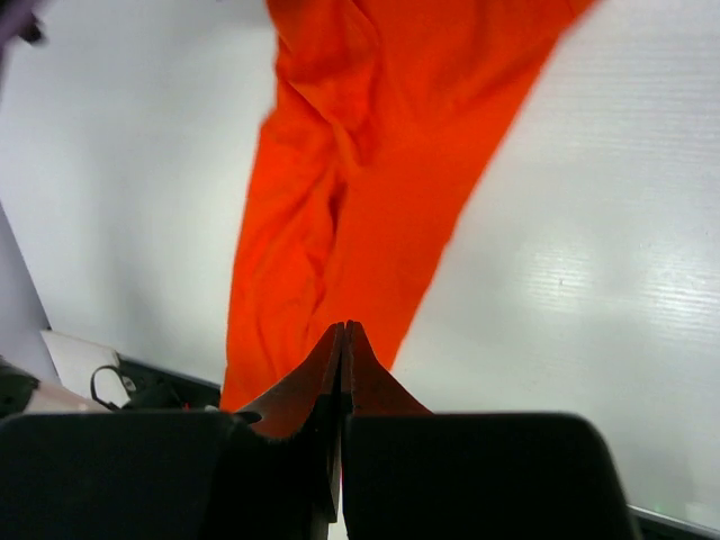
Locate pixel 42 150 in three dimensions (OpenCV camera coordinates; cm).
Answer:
(-40.4, -15.6, 55.5)

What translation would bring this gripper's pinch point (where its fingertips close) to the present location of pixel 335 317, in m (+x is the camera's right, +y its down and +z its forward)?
(-0.021, 0.026, 0.301)

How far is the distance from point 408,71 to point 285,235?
19.5cm

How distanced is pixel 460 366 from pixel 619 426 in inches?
5.61

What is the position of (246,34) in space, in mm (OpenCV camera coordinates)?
(-99, -205, 379)

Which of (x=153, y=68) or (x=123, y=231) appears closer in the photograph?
(x=153, y=68)

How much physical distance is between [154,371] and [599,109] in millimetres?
633

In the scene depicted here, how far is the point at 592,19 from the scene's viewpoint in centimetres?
27.8

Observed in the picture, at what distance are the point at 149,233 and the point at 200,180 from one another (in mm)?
122

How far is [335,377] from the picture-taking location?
0.098m

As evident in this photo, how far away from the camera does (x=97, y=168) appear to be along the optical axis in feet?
1.726

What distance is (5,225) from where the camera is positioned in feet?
2.185

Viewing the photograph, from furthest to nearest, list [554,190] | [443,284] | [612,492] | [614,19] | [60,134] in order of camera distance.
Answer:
1. [60,134]
2. [443,284]
3. [554,190]
4. [614,19]
5. [612,492]

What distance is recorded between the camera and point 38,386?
1.126ft

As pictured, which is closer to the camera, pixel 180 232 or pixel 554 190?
pixel 554 190

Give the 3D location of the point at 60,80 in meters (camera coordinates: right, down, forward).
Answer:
(-0.339, -0.217, 0.493)

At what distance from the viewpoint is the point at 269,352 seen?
516mm

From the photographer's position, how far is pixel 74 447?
3.2 centimetres

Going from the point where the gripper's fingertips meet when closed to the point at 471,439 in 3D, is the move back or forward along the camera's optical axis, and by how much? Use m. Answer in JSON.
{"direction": "back", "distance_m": 0.117}

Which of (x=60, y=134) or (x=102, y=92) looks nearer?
(x=102, y=92)

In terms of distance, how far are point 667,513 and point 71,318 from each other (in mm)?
805

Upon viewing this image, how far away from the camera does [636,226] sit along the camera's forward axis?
314mm

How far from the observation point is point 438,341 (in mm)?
423

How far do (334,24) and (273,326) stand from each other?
30.5 centimetres

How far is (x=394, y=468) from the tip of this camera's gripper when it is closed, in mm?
118

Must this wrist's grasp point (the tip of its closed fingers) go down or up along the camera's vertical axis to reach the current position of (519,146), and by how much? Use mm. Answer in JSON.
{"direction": "up", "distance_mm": 112}

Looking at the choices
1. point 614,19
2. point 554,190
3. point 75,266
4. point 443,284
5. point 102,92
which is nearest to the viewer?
point 614,19
